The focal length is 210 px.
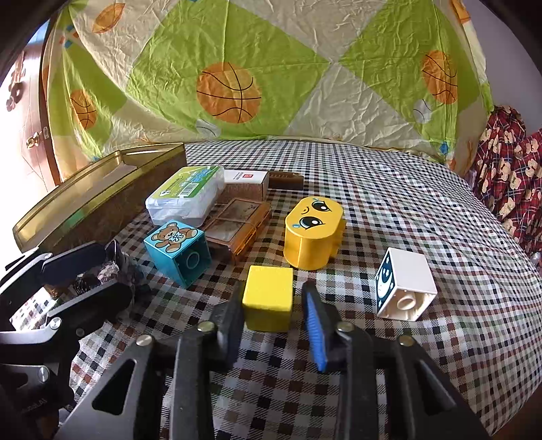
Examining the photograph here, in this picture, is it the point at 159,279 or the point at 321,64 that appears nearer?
the point at 159,279

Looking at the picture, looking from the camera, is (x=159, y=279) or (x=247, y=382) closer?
(x=247, y=382)

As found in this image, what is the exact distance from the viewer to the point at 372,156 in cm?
39.6

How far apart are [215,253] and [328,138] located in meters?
0.42

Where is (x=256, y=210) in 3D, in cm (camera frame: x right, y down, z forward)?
(-1.5, -2.1, 18.6)

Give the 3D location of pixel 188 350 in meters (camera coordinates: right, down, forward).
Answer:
(-0.030, 0.042, 0.061)

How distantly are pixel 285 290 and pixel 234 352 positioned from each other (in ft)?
0.14

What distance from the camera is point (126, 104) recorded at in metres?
0.40

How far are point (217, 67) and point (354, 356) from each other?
0.53 metres

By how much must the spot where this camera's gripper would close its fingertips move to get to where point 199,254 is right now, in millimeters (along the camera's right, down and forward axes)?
(-53, -22, 9)

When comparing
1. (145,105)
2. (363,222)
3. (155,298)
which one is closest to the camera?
(155,298)

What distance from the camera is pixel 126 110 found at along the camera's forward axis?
40.8 centimetres

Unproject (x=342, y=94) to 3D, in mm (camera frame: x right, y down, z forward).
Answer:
(155, -313, 376)

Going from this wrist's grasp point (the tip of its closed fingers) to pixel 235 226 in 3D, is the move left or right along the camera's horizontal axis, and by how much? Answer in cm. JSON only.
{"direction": "left", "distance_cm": 3.1}

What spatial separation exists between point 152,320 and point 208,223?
0.297ft

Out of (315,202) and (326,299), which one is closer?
(326,299)

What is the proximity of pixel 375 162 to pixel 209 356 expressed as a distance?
16.37 inches

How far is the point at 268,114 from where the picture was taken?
1.384ft

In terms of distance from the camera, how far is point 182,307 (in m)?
0.12

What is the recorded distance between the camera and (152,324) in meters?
0.11

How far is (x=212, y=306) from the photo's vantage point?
12.5cm

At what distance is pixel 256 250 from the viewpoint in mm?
168

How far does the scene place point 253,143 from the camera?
1.505 feet

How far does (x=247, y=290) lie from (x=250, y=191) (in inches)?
5.39

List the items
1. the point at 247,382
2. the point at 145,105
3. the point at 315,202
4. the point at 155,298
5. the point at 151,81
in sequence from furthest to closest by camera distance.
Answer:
the point at 145,105 → the point at 151,81 → the point at 315,202 → the point at 155,298 → the point at 247,382

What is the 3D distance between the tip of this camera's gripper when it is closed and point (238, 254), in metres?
0.04

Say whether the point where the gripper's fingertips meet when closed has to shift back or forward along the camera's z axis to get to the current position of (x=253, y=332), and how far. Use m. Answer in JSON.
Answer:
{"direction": "back", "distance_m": 0.018}
